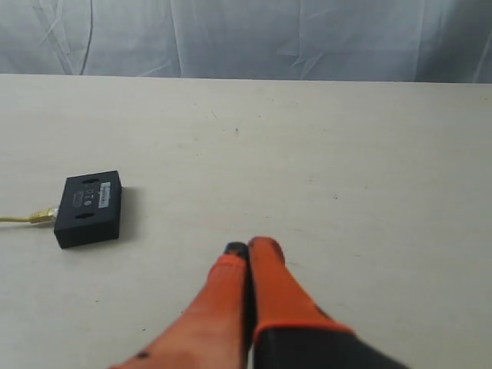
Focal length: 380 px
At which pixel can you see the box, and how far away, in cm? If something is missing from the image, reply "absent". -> (90, 205), 37.6 centimetres
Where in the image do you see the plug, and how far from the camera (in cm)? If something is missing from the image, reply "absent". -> (41, 217), 38.5 centimetres
